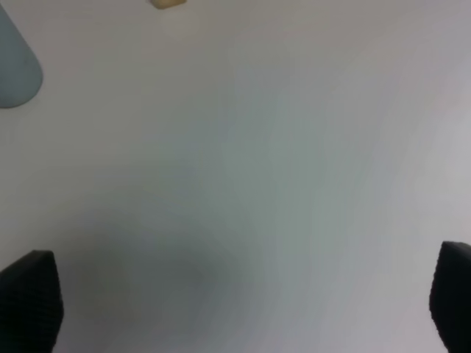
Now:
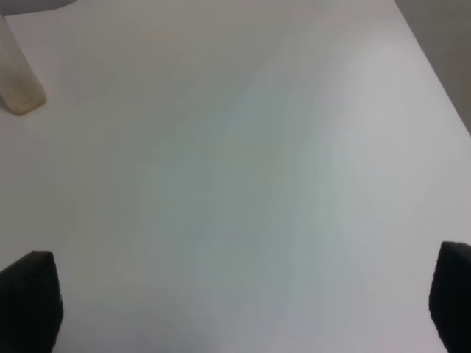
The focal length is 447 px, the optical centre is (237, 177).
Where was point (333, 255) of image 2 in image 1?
hidden
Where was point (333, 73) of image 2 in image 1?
out of view
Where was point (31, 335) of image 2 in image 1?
on the gripper
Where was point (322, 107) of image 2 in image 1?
out of view
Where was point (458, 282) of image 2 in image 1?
on the gripper
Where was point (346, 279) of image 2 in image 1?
hidden
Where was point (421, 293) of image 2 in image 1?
out of view
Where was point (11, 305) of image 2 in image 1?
on the gripper
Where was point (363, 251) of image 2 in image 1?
out of view
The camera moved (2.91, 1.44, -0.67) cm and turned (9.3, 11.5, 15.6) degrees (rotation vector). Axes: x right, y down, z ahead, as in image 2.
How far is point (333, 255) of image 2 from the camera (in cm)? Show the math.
In image 1: hidden, so can't triangulate
Depth by eye ≈ 37.2 cm
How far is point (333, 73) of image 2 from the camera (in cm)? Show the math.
In image 1: out of view, so can't triangulate
Depth by eye ≈ 51.7 cm
